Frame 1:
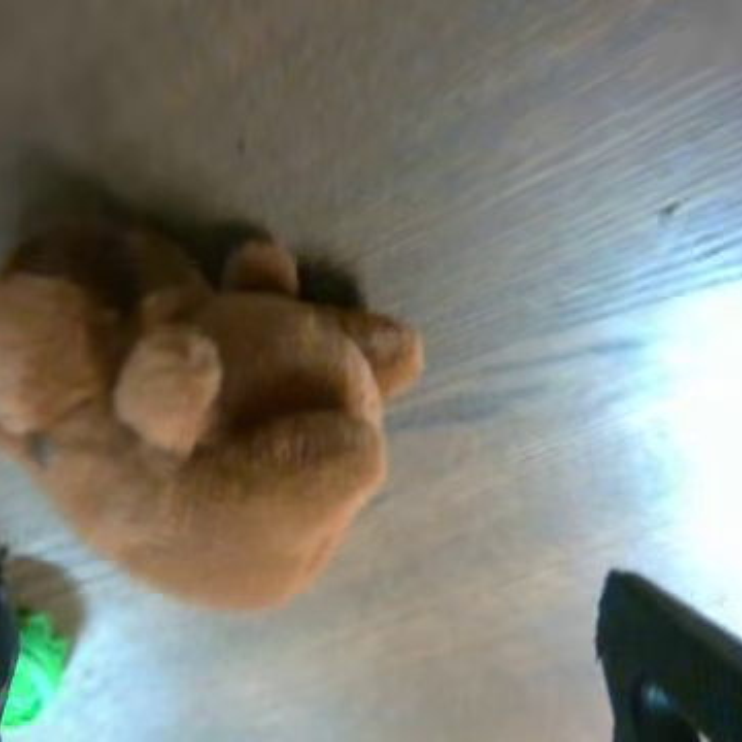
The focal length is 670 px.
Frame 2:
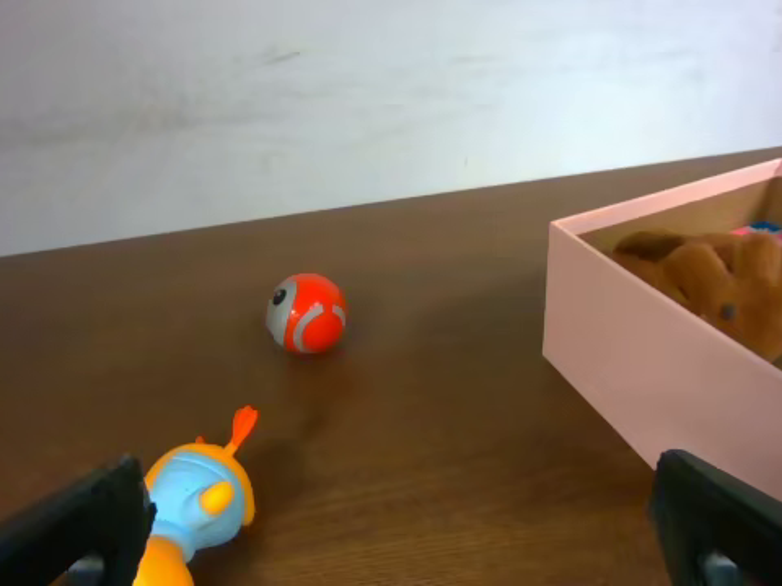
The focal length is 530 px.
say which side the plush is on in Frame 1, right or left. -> left
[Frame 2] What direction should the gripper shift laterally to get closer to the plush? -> right
